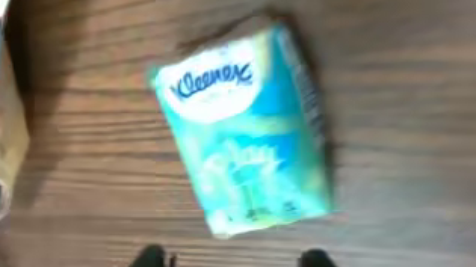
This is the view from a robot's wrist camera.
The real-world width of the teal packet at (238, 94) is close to 54 millimetres.
